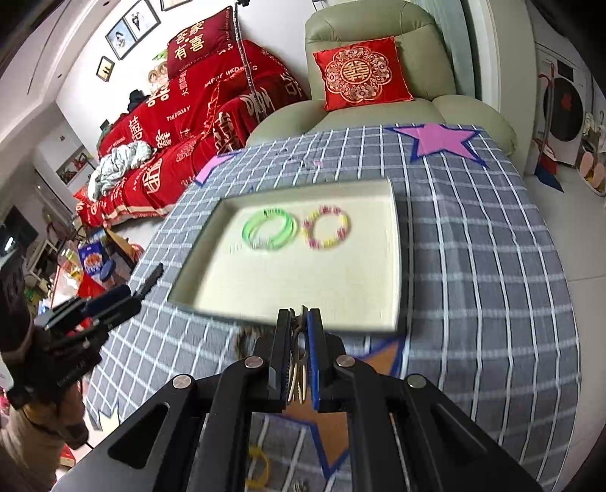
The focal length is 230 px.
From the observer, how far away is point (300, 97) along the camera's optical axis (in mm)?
1351

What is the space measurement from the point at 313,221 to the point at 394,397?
281 mm

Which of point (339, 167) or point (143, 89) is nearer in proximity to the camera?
point (339, 167)

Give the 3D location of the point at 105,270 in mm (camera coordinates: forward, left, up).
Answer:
(631, 687, -42)

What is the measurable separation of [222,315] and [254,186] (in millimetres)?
286

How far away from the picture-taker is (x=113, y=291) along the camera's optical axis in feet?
0.598

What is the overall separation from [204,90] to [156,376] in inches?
70.29

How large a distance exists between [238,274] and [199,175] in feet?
1.415

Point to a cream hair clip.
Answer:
(297, 374)

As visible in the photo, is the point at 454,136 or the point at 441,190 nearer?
the point at 441,190

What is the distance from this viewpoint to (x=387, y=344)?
0.662 feet

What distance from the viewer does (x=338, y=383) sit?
0.225ft

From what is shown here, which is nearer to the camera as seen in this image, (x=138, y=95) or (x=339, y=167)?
(x=339, y=167)

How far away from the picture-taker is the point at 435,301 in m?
0.207

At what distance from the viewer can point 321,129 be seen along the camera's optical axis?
2.540 ft

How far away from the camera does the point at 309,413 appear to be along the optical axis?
186mm

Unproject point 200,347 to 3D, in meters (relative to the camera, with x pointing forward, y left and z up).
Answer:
(0.266, 0.123, -0.114)

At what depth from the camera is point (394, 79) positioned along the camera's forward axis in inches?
28.04
